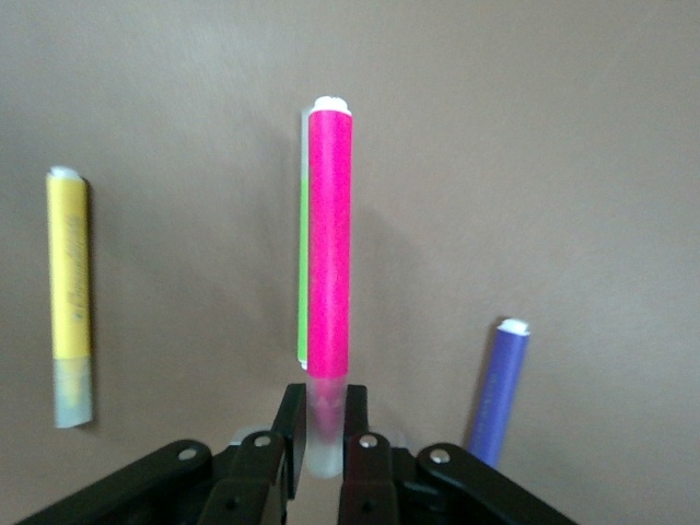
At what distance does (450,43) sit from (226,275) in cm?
16.8

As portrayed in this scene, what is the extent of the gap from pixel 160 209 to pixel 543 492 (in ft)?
0.816

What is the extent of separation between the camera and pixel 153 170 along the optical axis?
222 millimetres

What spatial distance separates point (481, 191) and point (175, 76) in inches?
6.76

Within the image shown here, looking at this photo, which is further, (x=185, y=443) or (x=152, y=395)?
(x=152, y=395)

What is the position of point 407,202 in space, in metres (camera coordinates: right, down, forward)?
(0.028, -0.033, 0.220)

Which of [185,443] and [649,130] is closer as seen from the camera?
[185,443]

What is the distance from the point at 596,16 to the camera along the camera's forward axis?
0.717ft

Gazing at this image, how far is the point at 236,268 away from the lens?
221 mm

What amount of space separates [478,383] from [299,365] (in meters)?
0.093

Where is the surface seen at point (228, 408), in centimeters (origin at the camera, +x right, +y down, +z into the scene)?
(-6.5, 7.4, 22.1)

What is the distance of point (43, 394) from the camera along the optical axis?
0.222m

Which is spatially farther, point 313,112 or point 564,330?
point 564,330

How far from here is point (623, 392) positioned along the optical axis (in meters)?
0.218

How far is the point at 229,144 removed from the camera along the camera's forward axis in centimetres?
22.1

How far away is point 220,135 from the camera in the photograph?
0.221m

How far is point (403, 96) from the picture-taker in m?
0.220

